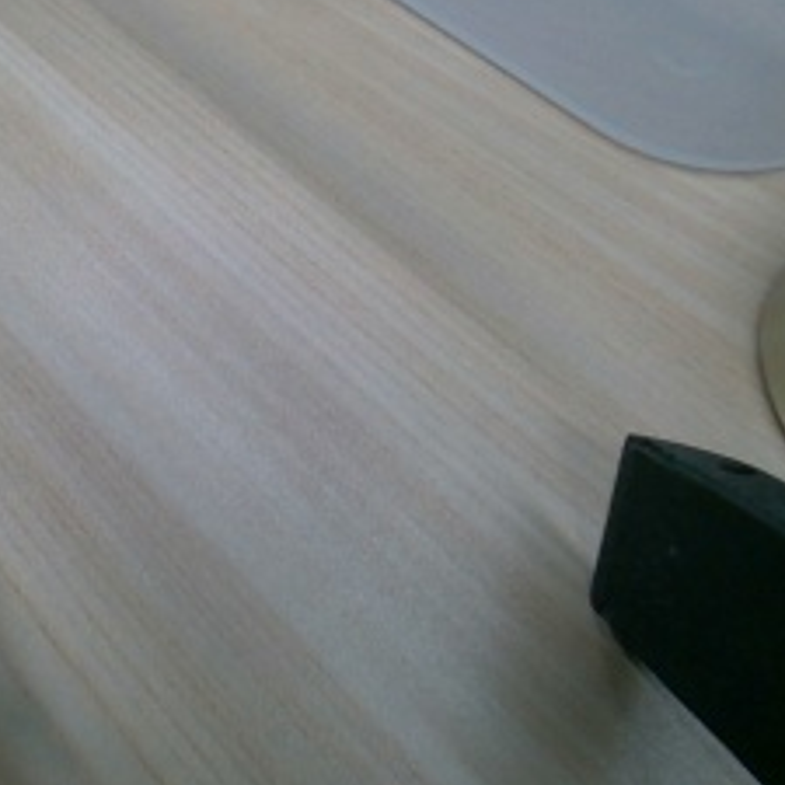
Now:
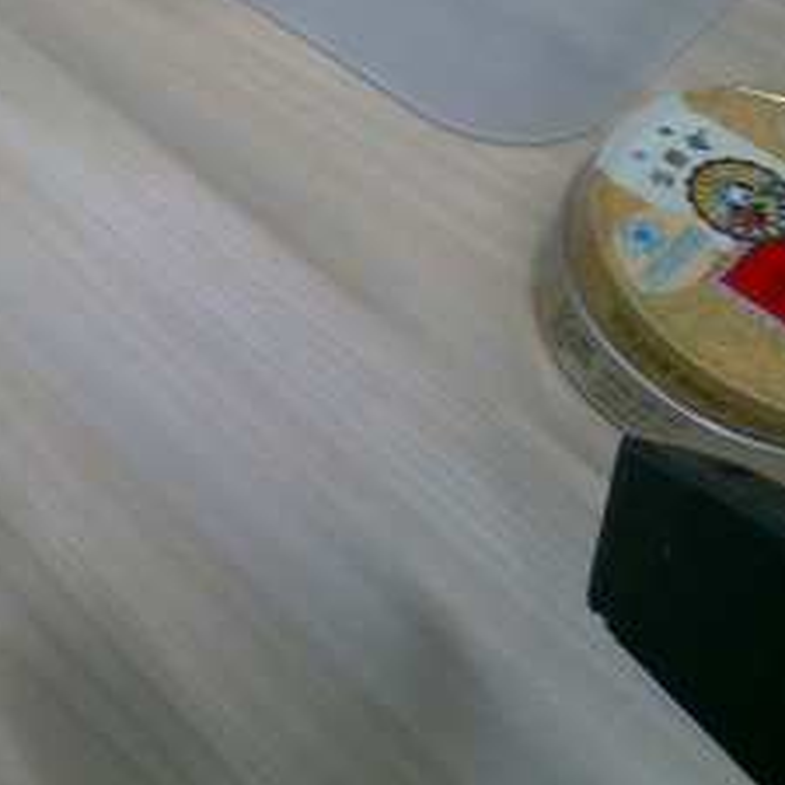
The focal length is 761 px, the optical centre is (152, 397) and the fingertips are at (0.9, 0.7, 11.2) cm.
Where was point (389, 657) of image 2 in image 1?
out of view
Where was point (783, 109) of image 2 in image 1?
out of view
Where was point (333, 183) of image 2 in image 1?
[486, 209]
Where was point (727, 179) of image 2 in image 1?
out of view
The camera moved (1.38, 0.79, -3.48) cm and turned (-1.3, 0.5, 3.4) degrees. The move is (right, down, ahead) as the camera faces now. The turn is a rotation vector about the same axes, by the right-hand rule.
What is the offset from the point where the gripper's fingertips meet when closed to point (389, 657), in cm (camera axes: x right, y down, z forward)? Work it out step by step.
Same point in image 1: out of view, so can't triangulate
Depth ≈ 11.8 cm
Right of the camera = (x − centre x) × depth / focal length = (389 − 152) × 11.8 / 761 = 3.7 cm
Down from the camera = (y − centre y) × depth / focal length = (657 − 397) × 11.8 / 761 = 4.0 cm
From the fingertips = (right, down, depth) − fingertips = (3.7, 4.0, 11.8) − (0.9, 0.7, 11.2) = (2.8, 3.3, 0.6) cm
Would closing now pinch that exact spot? no
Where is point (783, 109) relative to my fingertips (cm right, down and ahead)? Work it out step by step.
Same point in image 1: out of view, so can't triangulate
Depth ≈ 13.4 cm
Right of the camera = (x − centre x) × depth / focal length = (783 − 152) × 13.4 / 761 = 11.1 cm
Down from the camera = (y − centre y) × depth / focal length = (109 − 397) × 13.4 / 761 = -5.1 cm
From the fingertips = (right, down, depth) − fingertips = (11.1, -5.1, 13.4) − (0.9, 0.7, 11.2) = (10.2, -5.8, 2.2) cm
Would closing now pinch that exact spot? no
